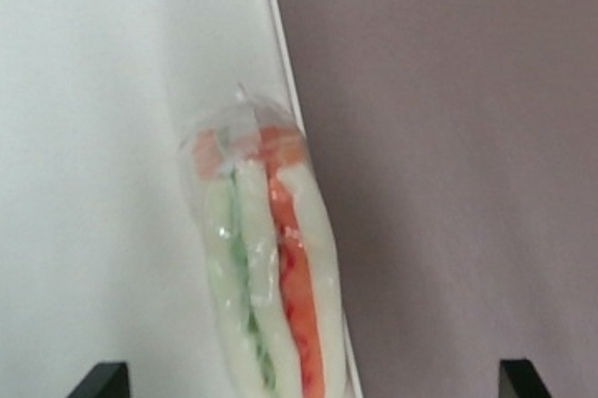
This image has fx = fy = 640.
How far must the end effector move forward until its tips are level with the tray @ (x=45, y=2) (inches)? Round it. 8 in.
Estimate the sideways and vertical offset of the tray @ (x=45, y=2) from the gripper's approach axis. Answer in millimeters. 166 mm left / 108 mm up.
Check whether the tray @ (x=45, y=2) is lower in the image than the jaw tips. No.
